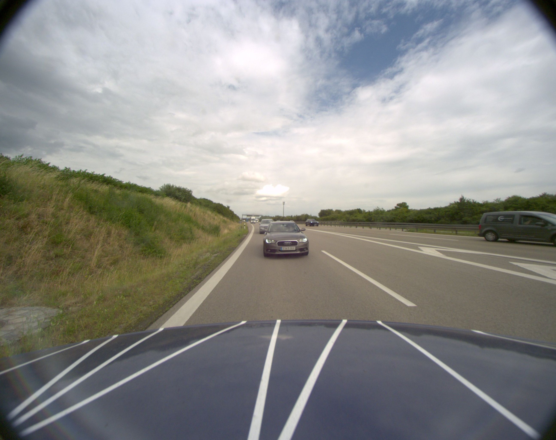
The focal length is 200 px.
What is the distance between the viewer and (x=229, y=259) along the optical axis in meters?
8.43

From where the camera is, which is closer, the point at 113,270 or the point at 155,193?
the point at 113,270

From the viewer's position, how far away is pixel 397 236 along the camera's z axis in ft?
53.4

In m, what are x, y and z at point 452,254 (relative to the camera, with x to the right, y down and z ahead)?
(7.38, 1.36, 8.32)

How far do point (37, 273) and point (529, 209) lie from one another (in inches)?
1882

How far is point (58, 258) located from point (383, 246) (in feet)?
44.6

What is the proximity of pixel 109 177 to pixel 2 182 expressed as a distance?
21.2m

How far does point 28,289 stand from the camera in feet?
14.9

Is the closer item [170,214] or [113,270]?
[113,270]

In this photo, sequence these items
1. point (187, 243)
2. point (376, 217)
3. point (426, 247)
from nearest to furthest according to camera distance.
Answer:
point (426, 247) → point (187, 243) → point (376, 217)

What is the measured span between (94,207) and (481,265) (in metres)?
16.4

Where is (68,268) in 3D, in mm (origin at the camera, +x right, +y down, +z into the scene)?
(-6504, 1411, 6019)

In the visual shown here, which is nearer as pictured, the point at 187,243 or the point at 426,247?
the point at 426,247

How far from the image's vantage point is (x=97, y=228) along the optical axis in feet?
29.3

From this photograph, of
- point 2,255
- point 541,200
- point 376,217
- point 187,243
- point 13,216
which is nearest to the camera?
point 2,255

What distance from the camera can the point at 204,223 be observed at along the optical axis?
970 inches

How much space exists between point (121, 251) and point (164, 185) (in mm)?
46599

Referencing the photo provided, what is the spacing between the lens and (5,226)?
6.01m

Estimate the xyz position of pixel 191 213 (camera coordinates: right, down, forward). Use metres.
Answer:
(-11.55, -1.12, 25.78)

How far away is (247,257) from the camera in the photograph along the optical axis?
8674 mm

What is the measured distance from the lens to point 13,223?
6331mm

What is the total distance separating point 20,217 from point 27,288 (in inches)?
142

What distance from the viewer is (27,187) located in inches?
311
